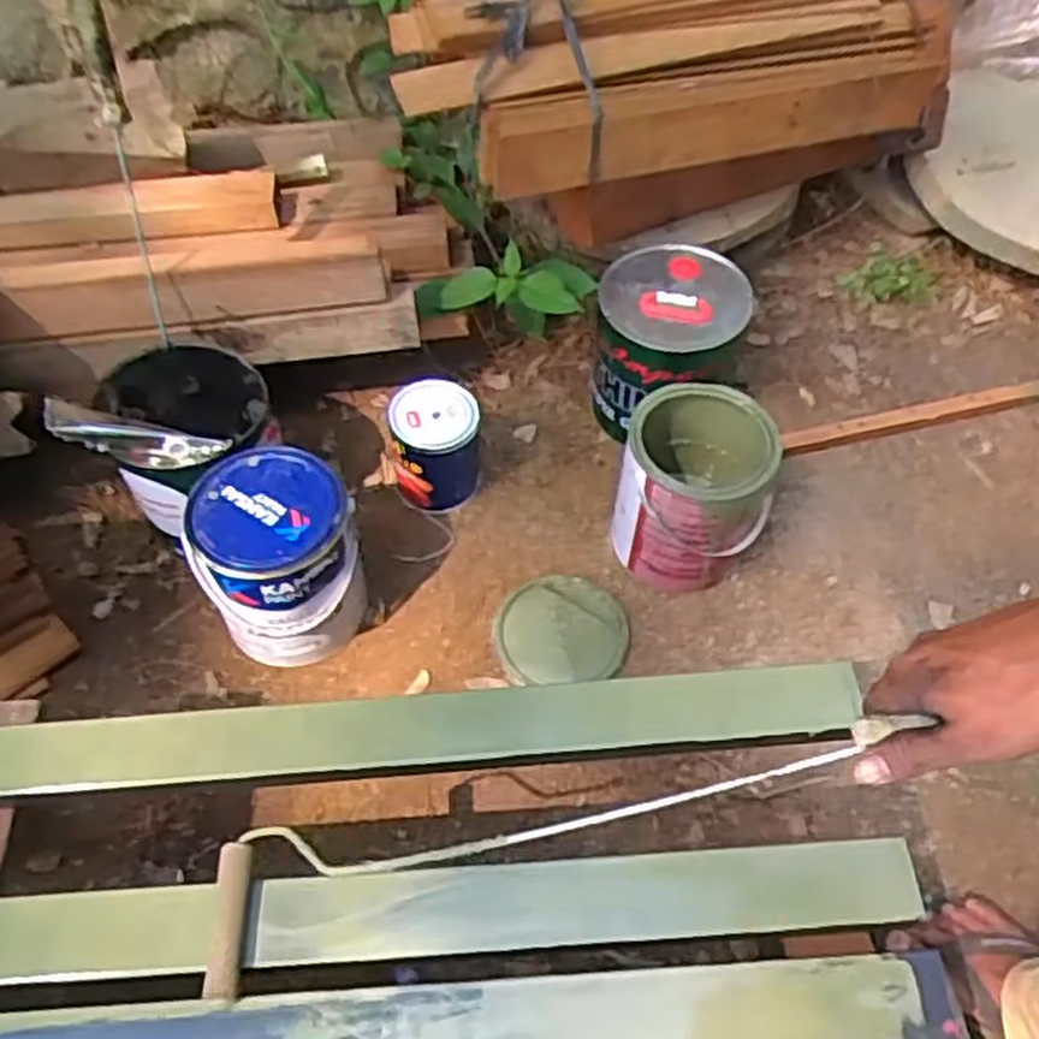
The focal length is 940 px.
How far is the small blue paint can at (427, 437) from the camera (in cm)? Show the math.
Opposite edges: (433, 378), (433, 513)
Physical span ≈ 16.6 cm
Span in the image = 513 - 378 = 135 px
Distance from the camera = focal length * physical span / span in the image = 940 * 16.6 / 135 = 115.6 cm
